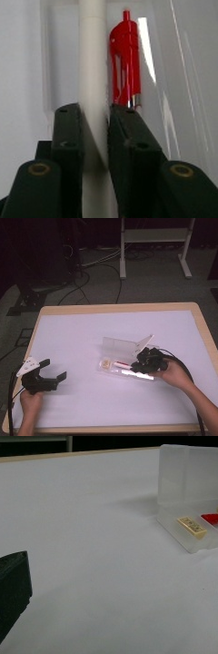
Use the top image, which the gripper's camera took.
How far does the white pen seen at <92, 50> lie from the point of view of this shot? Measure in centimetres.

Around 9.4 cm.

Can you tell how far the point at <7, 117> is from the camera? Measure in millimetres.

The depth is 140 mm.

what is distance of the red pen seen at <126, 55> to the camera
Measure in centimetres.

14.9 cm from the camera.

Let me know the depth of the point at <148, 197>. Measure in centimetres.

Around 7.2 cm.

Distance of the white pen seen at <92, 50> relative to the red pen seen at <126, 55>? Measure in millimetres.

57 mm or so.

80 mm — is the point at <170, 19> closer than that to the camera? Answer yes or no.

no

